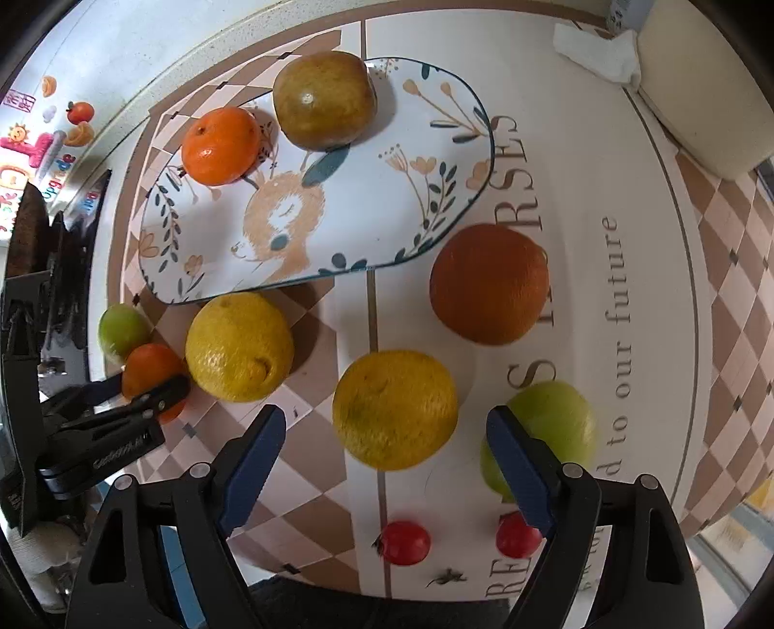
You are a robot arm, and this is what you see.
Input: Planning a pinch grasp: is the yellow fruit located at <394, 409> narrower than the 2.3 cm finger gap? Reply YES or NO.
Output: NO
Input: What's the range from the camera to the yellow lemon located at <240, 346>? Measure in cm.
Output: 12.9 cm
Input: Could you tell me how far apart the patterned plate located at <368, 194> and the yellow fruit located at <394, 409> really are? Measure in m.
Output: 0.121 m
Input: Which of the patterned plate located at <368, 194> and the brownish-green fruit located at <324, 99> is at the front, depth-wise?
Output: The brownish-green fruit
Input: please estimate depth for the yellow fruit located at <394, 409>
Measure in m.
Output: 0.115 m
